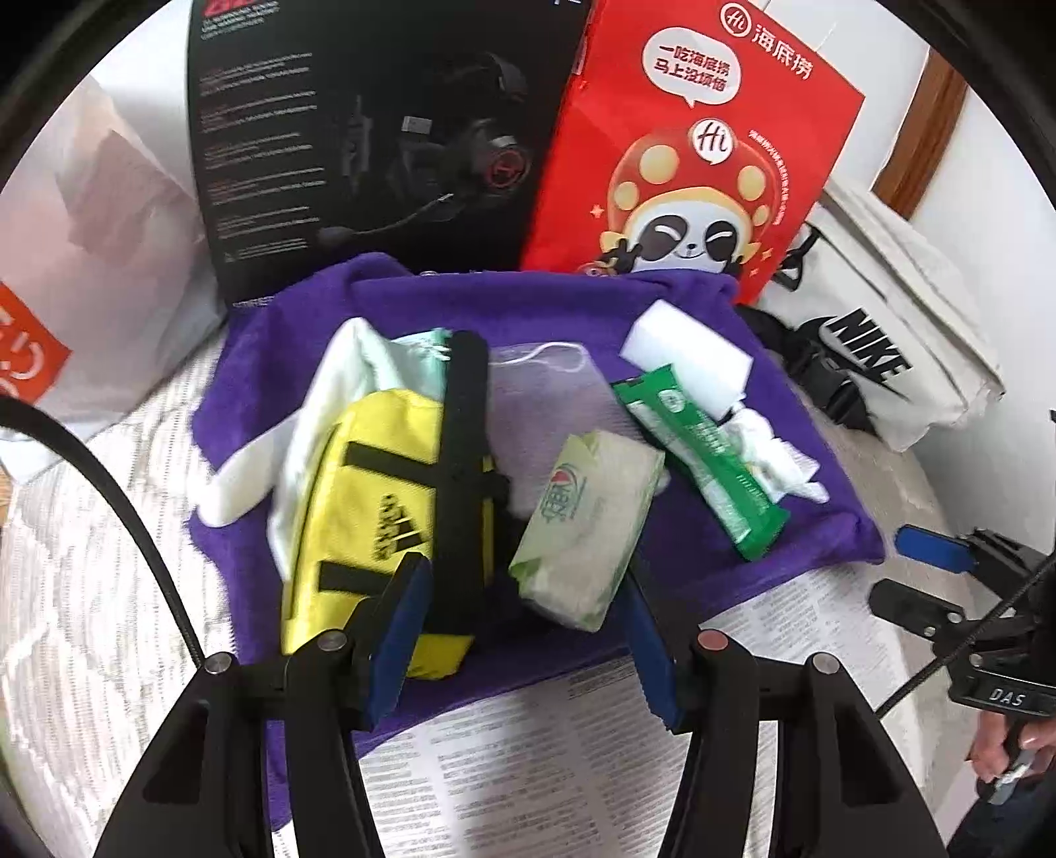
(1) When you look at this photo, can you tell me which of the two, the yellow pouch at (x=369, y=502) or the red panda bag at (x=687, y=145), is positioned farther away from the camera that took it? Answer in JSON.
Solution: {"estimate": "red panda bag"}
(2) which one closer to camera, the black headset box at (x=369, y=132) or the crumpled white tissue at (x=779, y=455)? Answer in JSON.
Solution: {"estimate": "black headset box"}
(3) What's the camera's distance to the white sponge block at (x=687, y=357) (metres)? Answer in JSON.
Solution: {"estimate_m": 0.230}
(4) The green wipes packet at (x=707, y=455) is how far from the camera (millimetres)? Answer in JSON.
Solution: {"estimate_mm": 211}
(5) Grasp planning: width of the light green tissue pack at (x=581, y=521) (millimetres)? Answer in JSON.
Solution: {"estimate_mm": 28}
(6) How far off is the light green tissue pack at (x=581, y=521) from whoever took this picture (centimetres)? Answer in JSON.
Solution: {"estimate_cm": 10.4}
